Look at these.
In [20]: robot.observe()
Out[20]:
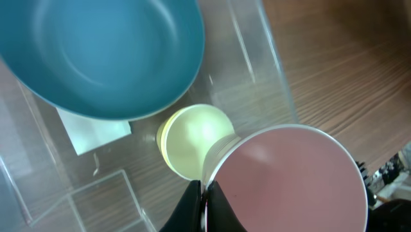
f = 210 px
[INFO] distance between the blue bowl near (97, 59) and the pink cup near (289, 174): 242 millimeters
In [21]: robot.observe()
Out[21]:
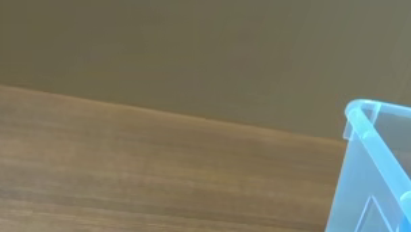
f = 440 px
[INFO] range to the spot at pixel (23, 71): 608 millimeters
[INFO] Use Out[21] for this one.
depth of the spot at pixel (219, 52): 592 millimeters
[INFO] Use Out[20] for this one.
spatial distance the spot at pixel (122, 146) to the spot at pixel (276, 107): 274 millimeters
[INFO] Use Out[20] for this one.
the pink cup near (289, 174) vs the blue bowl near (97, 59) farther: the blue bowl
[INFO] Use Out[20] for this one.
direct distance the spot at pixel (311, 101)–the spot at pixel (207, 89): 232 millimeters
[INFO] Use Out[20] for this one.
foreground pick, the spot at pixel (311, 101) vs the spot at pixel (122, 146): the spot at pixel (122, 146)
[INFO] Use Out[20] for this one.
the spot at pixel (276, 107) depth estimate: 390 millimeters
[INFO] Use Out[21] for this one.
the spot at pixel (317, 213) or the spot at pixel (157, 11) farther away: the spot at pixel (157, 11)
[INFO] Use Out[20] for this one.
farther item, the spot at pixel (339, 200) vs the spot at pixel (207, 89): the spot at pixel (207, 89)
